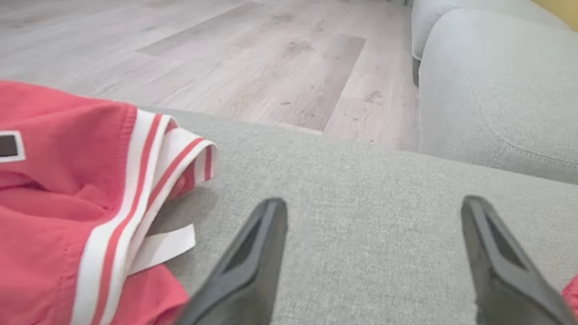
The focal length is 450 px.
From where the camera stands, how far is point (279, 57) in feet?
5.983

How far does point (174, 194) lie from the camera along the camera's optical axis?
0.903 ft

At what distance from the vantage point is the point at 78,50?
62.60 inches

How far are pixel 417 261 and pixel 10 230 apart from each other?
0.633ft

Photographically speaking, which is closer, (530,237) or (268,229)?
(268,229)

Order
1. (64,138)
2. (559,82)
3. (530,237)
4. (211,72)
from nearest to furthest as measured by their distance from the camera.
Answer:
(64,138) < (530,237) < (559,82) < (211,72)

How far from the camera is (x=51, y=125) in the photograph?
0.218 m

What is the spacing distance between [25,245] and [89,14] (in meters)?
2.031

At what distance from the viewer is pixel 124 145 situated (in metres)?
0.246

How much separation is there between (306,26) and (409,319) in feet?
7.399

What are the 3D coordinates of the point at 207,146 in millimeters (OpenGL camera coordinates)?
(-48, 10, -286)

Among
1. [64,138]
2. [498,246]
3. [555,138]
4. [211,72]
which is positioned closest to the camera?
[498,246]

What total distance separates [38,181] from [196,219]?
8.9 centimetres

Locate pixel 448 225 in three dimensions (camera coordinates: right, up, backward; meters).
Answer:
(0.107, -0.042, -0.287)

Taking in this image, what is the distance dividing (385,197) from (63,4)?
213.0 centimetres

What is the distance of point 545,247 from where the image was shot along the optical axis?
269mm

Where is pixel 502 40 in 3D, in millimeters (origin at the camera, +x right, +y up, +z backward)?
(492, 286, -976)

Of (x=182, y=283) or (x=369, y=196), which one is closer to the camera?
(x=182, y=283)

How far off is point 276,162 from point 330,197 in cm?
6.4

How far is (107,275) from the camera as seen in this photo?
189 mm

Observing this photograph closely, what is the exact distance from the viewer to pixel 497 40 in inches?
38.39

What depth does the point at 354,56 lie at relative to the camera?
1.969 metres

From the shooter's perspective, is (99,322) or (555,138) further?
(555,138)
